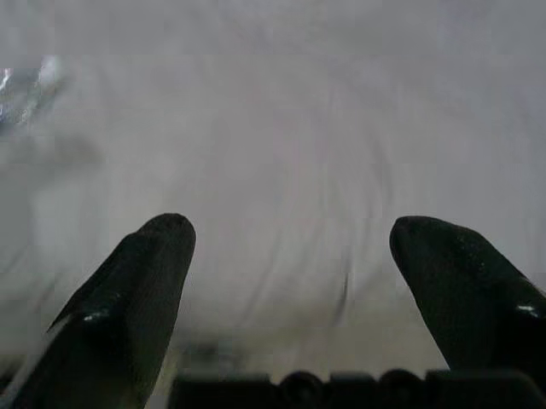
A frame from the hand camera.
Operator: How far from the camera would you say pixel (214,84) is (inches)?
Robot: 17.0 in
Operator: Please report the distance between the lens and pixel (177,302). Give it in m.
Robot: 0.091 m
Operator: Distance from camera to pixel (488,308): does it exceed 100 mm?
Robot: no
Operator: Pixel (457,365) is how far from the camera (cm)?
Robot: 7.3 cm
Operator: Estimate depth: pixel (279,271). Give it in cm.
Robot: 30.9 cm
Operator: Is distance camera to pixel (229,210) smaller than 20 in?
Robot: yes
